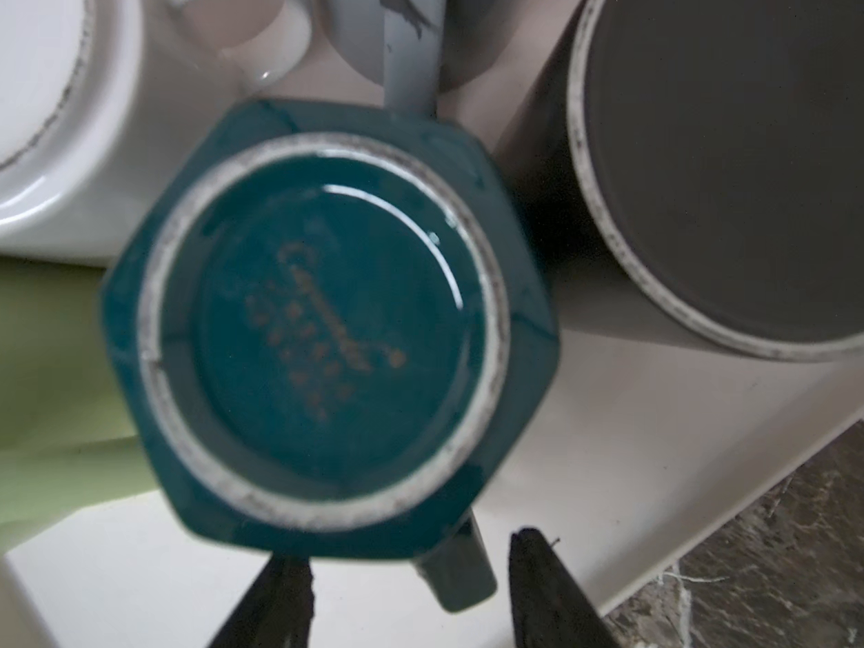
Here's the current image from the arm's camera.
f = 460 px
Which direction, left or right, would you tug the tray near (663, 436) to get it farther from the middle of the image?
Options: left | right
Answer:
right
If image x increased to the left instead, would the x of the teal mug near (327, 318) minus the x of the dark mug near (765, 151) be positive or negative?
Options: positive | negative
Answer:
positive
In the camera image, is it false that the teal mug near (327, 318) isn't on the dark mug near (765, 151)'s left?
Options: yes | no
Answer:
yes
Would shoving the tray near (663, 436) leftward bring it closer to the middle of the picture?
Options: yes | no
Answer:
yes
